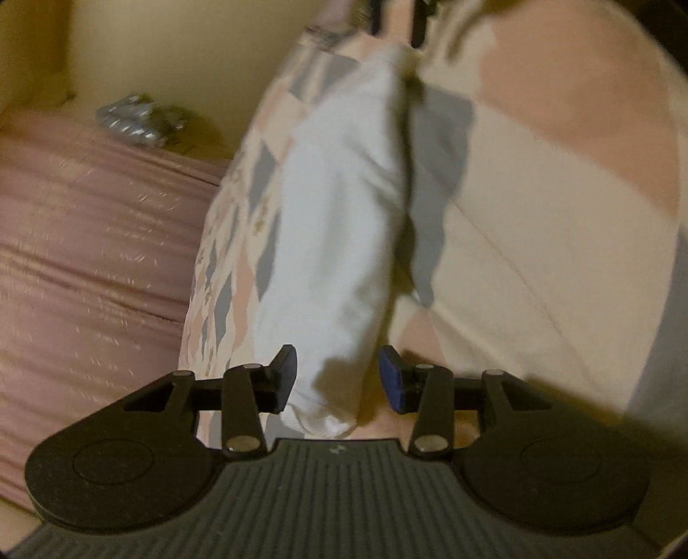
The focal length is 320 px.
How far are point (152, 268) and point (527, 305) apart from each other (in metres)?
2.03

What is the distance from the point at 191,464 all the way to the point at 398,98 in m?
0.24

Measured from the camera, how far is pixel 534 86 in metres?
0.12

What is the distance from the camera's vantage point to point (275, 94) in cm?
71.0

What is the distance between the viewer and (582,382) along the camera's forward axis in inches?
3.02

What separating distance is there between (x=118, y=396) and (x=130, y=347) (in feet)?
1.00

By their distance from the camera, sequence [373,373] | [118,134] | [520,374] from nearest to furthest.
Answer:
[520,374]
[373,373]
[118,134]

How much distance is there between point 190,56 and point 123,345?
192.4 centimetres

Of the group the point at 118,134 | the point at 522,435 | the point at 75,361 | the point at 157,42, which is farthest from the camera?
the point at 118,134

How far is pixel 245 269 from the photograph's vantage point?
1.698 feet

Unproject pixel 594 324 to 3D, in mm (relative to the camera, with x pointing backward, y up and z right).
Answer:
(-78, -16, 85)

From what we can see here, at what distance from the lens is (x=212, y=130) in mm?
2240

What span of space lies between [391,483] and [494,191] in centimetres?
13.2

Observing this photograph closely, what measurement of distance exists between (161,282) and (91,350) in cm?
62.4

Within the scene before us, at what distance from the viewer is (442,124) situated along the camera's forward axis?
0.18 metres

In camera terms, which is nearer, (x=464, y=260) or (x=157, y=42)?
(x=464, y=260)

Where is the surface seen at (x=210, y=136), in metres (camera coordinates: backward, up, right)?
(-2.237, 1.111, -1.018)

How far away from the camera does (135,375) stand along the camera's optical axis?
1.49m

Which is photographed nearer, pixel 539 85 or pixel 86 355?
pixel 539 85

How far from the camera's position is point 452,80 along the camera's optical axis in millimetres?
178

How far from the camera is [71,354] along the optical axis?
4.239ft

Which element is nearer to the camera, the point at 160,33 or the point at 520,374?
the point at 520,374

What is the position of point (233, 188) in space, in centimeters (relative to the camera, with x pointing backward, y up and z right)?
(-111.1, 32.1, -38.6)
